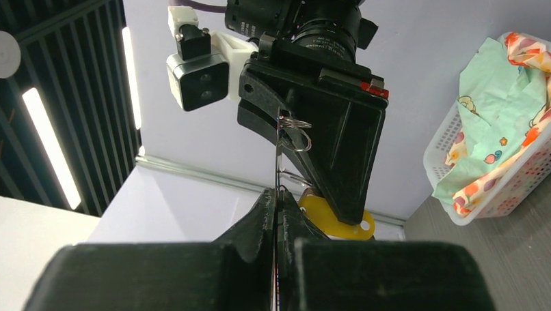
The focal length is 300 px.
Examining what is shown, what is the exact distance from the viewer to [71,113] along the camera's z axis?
2.31m

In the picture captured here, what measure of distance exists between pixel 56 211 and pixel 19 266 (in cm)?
17.8

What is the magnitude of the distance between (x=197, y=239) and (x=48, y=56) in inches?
74.84

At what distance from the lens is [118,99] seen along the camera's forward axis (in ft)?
9.52

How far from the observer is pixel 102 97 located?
265.5 cm

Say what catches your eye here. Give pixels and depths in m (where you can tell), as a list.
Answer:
- yellow key (330, 224): 0.172 m
- white mesh basket (511, 192)

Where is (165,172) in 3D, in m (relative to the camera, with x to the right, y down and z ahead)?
(-0.370, 0.059, 1.001)

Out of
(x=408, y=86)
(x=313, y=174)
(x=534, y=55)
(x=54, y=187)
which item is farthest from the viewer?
(x=54, y=187)

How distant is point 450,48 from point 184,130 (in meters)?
0.73

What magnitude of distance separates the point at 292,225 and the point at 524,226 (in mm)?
675

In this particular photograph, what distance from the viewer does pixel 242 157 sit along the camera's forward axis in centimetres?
94.4

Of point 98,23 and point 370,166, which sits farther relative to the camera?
point 98,23

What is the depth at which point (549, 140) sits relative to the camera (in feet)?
1.55

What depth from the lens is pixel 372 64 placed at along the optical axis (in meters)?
0.70

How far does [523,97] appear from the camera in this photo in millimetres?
527

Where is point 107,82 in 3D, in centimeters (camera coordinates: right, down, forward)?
(-150.6, -66.0, 267.0)

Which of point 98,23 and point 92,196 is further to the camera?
point 92,196

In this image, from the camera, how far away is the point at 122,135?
3.14 metres
